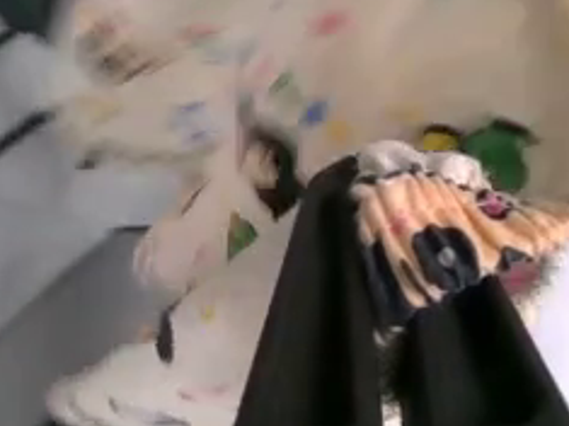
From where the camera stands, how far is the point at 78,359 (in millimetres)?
802

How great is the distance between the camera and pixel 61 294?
0.83 metres

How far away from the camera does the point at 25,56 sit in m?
1.23

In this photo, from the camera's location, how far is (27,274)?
3.576 ft

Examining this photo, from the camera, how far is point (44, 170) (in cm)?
115.5

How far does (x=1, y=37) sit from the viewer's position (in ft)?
4.04

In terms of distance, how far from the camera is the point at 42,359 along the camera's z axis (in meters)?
0.80
